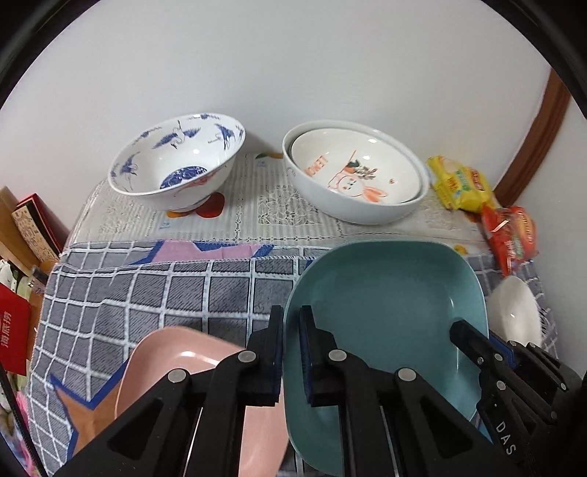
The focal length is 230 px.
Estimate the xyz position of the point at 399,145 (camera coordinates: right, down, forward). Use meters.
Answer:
(0.169, -0.169, 0.289)

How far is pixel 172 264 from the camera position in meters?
0.210

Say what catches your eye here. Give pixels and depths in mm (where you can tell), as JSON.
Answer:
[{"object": "plain white wall", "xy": [294, 66], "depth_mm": 235}, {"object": "lace cloth", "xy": [279, 206]}]

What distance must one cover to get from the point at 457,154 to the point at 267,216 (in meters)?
0.439

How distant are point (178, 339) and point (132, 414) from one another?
12.9cm

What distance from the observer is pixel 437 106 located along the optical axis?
0.899 ft

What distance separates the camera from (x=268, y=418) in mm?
143

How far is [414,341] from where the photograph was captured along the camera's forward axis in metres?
0.132

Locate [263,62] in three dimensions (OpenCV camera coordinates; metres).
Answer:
(-0.036, -0.266, 0.227)

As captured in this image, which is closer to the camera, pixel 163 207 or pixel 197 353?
pixel 197 353

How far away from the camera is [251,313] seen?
20.5cm

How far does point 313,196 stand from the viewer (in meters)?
0.234

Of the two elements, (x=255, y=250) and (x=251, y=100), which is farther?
(x=251, y=100)

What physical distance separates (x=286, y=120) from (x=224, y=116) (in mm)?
99

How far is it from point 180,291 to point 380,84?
1.287ft

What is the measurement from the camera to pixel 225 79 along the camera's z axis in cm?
24.1

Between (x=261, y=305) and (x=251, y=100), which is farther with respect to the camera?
(x=251, y=100)

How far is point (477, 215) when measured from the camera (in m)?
0.325
